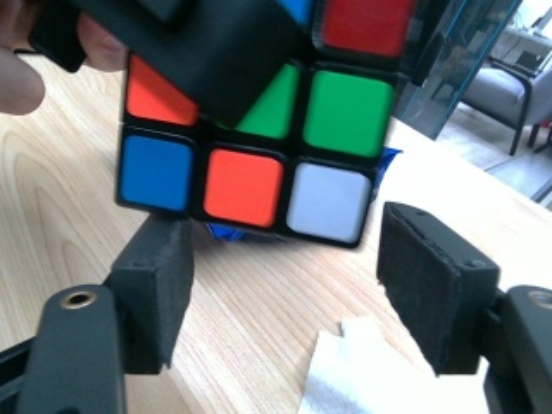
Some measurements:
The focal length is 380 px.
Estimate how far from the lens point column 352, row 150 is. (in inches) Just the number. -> 2.9
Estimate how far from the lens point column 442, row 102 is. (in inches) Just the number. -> 73.6
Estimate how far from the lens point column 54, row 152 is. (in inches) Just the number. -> 9.9
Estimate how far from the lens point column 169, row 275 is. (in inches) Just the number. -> 3.8
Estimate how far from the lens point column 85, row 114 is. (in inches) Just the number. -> 11.9
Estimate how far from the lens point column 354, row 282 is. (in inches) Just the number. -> 9.5
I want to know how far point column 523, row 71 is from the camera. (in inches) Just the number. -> 113.5
